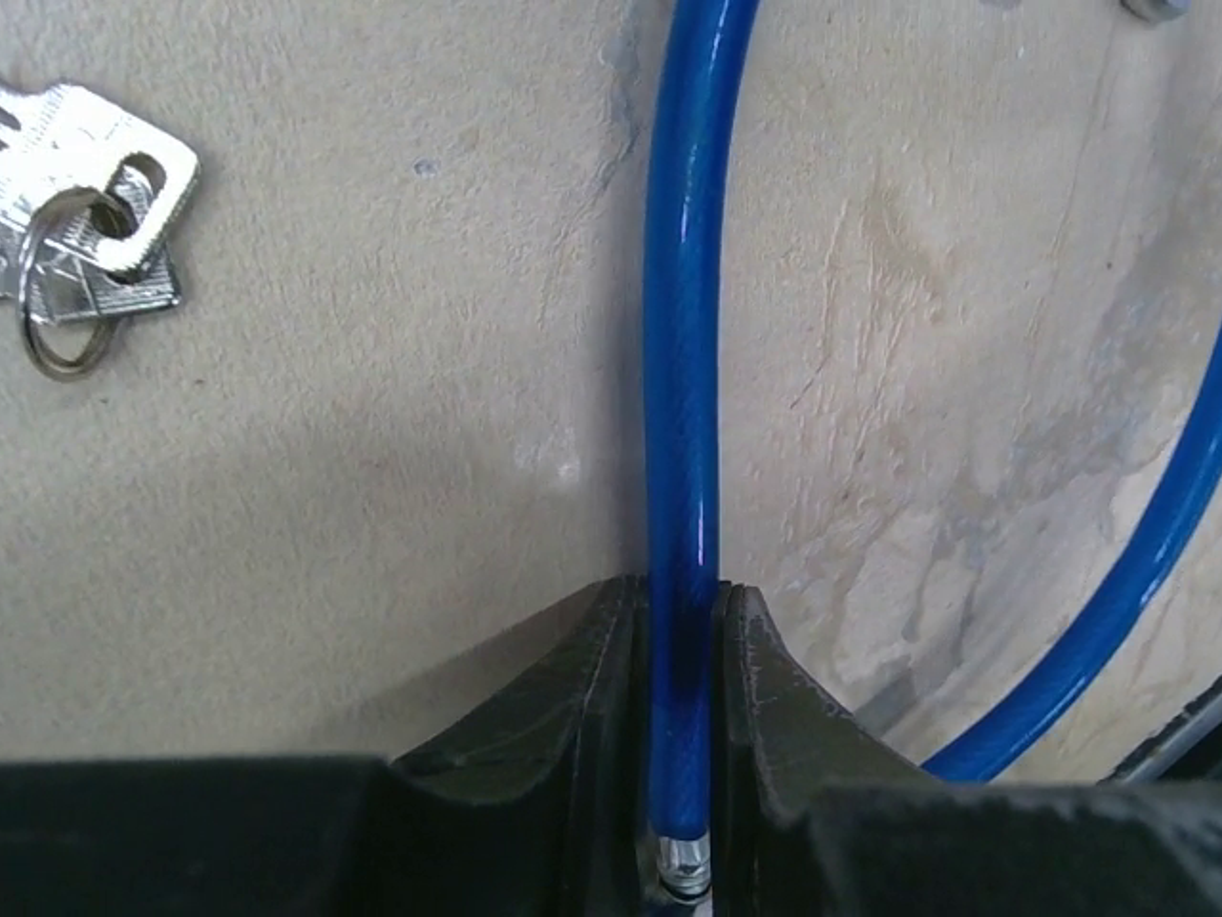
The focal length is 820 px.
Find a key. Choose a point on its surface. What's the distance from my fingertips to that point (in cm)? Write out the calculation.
Where the fingertips would meet: at (686, 601), depth ≈ 14.8 cm
Key: at (46, 142), depth ≈ 9.3 cm
Ahead = object depth - fingertip depth = 9.3 - 14.8 = -5.5 cm
Right of the fingertips ≈ -7.0 cm
Down from the fingertips ≈ -6.1 cm
Total distance = √(ahead² + right² + down²) = √((-5.5)² + (-7.0)² + (-6.1)²) = 10.8 cm
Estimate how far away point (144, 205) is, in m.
0.10
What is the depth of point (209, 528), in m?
0.11
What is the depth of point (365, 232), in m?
0.11
